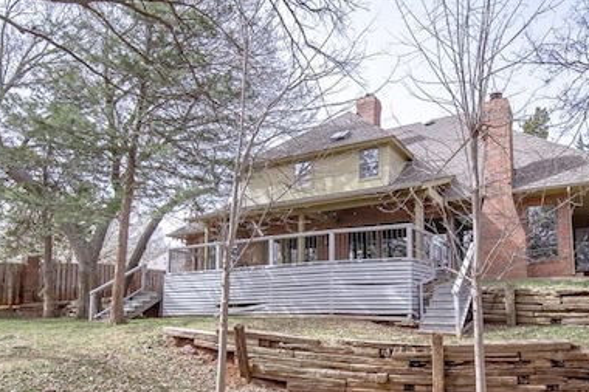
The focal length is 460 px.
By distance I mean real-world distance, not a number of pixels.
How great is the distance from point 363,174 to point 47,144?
883 centimetres

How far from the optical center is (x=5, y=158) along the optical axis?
13.6 meters

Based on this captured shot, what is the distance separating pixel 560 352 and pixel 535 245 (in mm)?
9026

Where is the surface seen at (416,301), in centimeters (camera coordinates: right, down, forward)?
(273, 236, 987)

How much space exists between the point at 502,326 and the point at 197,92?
7.01 metres

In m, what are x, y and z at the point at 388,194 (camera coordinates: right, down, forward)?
(2.82, -0.03, 13.49)

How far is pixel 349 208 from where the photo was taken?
1476 cm

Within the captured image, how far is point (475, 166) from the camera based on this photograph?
16.1 feet

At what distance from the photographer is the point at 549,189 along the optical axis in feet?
42.2

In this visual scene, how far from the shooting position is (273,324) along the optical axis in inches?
379

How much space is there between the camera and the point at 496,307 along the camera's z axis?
8.92 m

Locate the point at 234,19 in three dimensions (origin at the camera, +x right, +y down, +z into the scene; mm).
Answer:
(-788, -2449, 6935)

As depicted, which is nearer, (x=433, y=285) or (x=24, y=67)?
(x=433, y=285)

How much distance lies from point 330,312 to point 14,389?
622cm

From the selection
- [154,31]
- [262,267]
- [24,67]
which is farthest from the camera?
[24,67]

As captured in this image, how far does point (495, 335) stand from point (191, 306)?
8.87m

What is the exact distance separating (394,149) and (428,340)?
843 centimetres

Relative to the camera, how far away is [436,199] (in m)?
5.17

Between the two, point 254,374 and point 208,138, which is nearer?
point 254,374

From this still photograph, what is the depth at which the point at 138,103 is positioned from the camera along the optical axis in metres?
11.6

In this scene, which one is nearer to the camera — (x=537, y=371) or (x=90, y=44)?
(x=537, y=371)

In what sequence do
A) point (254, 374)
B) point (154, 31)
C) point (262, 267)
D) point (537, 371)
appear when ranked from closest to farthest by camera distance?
point (537, 371), point (254, 374), point (154, 31), point (262, 267)

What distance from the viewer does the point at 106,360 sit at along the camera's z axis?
7930mm
